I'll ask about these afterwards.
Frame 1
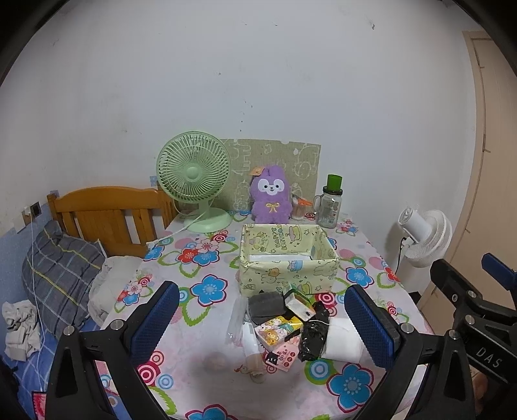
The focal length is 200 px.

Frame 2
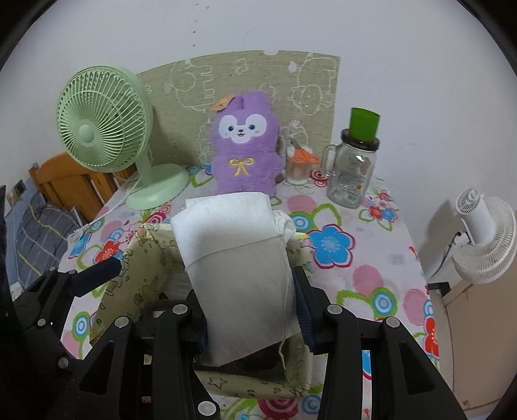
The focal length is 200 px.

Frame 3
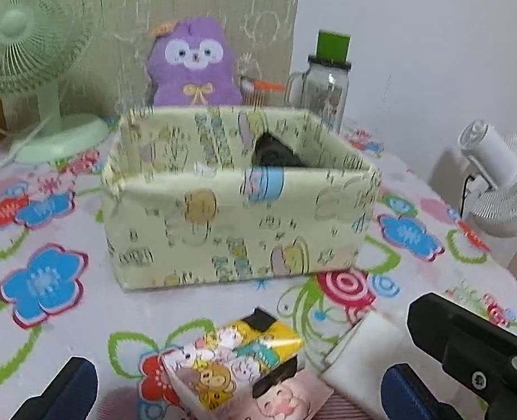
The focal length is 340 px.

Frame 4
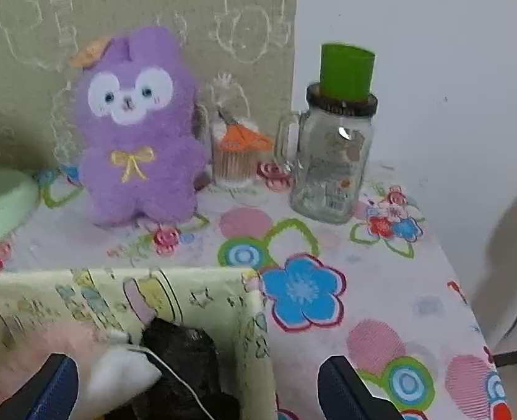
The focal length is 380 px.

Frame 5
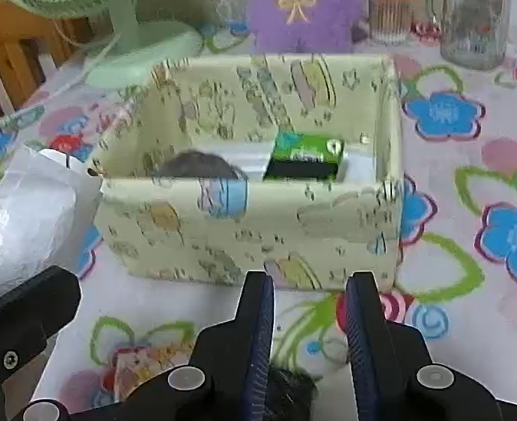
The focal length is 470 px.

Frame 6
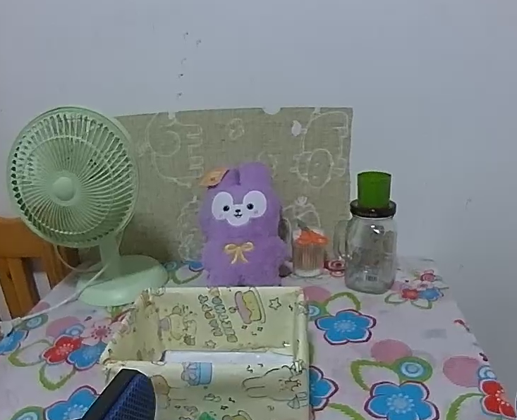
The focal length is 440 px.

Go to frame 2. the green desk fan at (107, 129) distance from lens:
0.223 m
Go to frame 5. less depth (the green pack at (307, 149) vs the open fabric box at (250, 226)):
the open fabric box
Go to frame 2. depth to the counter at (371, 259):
0.281 m
